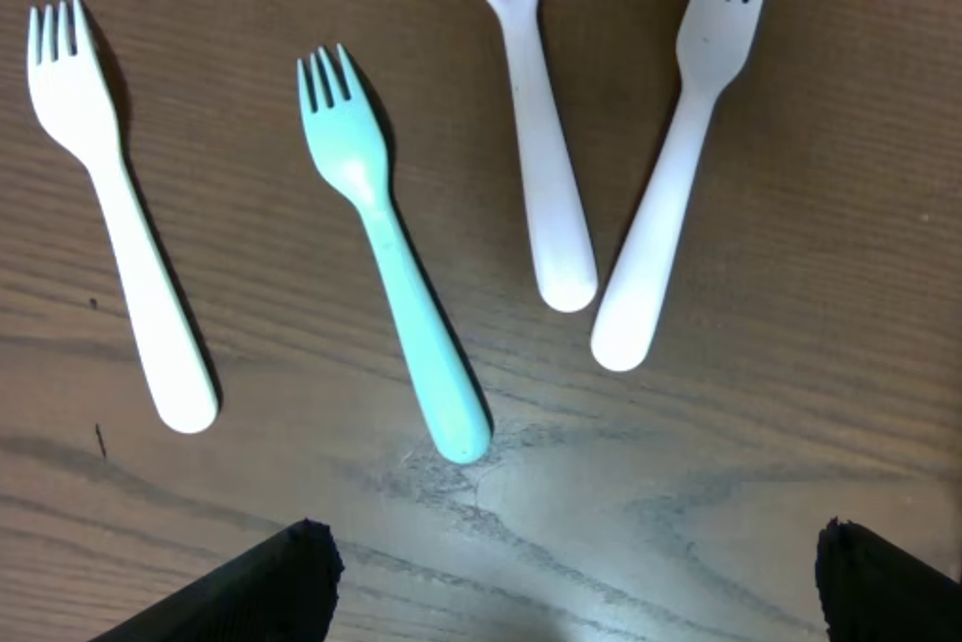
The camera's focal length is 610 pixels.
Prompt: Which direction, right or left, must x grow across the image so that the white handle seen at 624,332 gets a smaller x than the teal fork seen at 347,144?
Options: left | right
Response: left

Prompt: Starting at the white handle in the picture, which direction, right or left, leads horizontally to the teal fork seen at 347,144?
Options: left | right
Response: left

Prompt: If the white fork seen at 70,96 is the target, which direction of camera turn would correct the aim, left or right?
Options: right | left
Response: left

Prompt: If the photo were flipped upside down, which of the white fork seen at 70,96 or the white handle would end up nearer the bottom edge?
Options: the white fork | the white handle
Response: the white fork

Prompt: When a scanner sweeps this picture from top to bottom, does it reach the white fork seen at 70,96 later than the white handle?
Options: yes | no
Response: no

